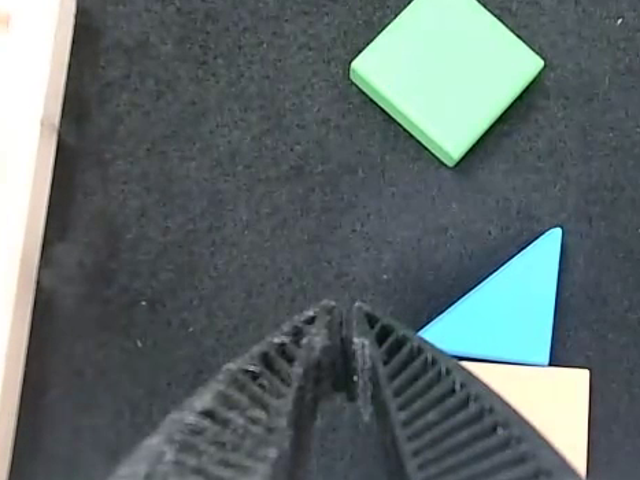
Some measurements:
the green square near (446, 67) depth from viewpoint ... 15.6 cm
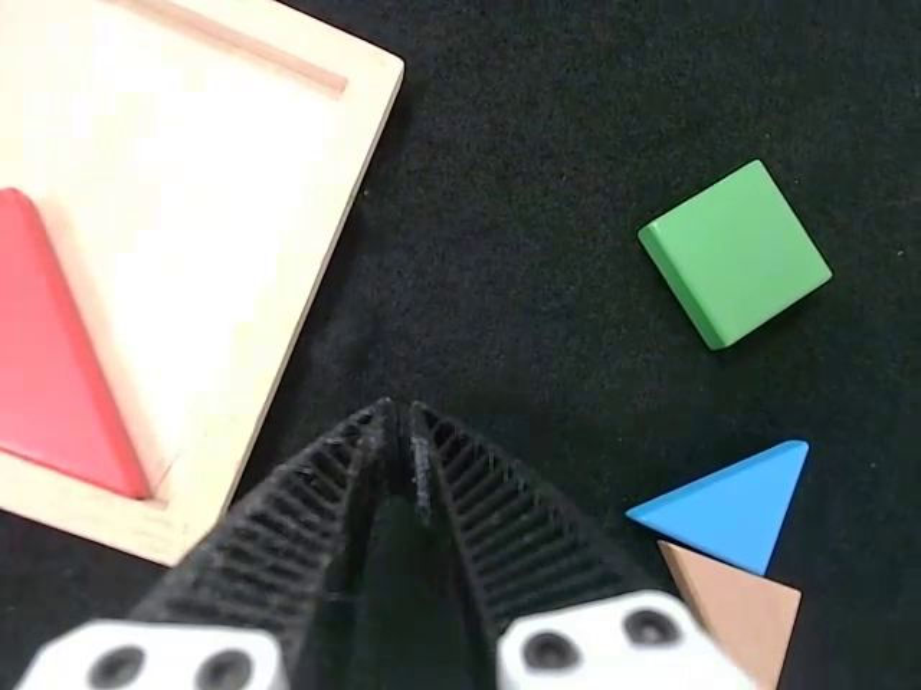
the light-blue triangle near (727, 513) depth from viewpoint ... 15.4 cm
